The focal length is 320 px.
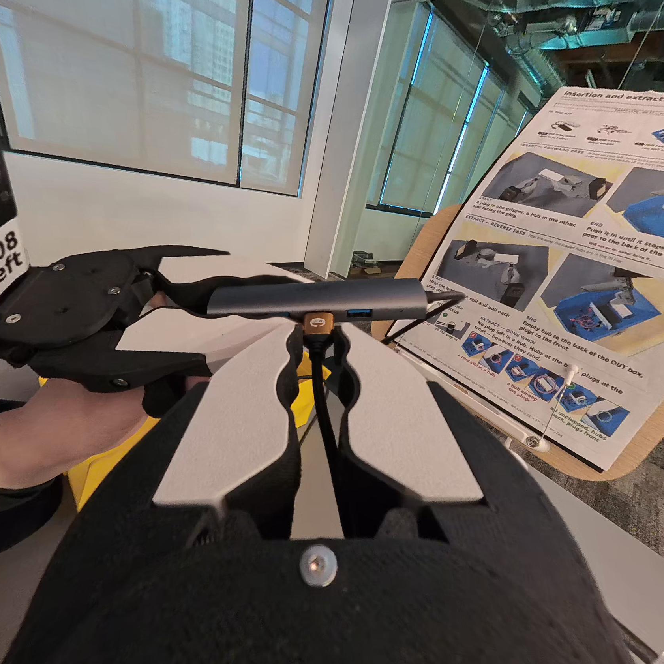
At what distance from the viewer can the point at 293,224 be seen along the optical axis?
138.19 inches

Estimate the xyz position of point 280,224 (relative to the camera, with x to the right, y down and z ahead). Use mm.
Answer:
(-548, -1122, 3410)

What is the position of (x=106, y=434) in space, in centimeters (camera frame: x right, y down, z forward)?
(-12.3, 5.7, 16.8)

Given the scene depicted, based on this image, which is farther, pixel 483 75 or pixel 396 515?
pixel 483 75

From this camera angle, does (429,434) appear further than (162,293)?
No

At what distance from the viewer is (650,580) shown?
387 millimetres

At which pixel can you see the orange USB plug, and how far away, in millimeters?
(316, 322), 146 millimeters

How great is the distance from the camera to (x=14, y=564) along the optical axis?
254 millimetres

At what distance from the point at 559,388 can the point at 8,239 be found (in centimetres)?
46.1

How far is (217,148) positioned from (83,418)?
311.9cm

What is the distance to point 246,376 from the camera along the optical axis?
0.095 meters

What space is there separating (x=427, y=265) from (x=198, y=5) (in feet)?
9.712

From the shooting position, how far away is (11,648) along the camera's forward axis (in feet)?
0.138

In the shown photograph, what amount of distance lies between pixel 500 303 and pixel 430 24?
4.734 m

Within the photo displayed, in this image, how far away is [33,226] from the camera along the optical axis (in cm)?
207.2

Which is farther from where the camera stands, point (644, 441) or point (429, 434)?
point (644, 441)

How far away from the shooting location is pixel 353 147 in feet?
10.244

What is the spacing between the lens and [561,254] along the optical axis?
376 millimetres
